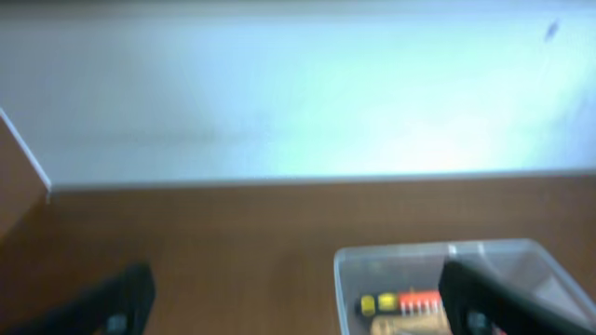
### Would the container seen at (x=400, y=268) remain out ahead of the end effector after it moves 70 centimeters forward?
No

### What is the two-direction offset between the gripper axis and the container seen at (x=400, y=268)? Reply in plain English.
Move the gripper 15.7 centimeters to the right and 27.4 centimeters down.

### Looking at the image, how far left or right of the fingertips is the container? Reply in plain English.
Estimate: 15.7 centimeters to the right.

